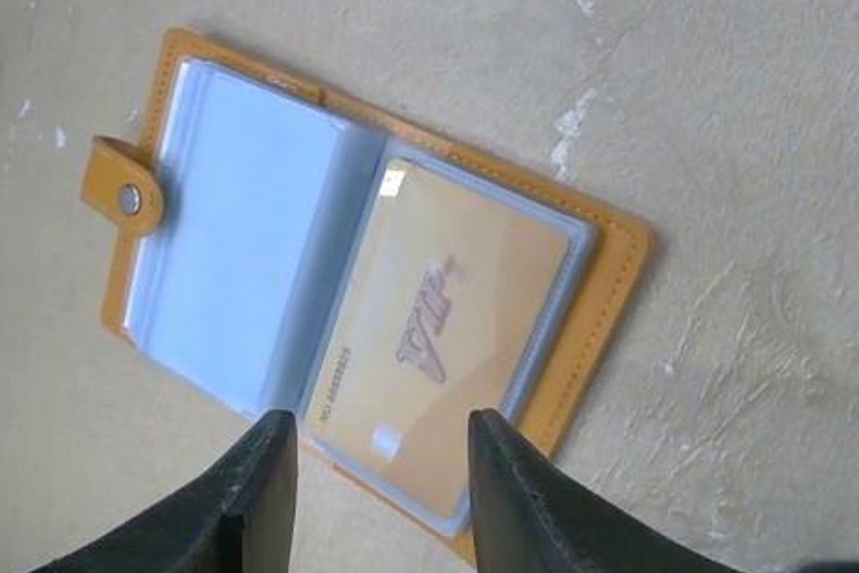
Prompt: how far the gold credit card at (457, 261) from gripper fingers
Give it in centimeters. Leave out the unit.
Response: 7.0

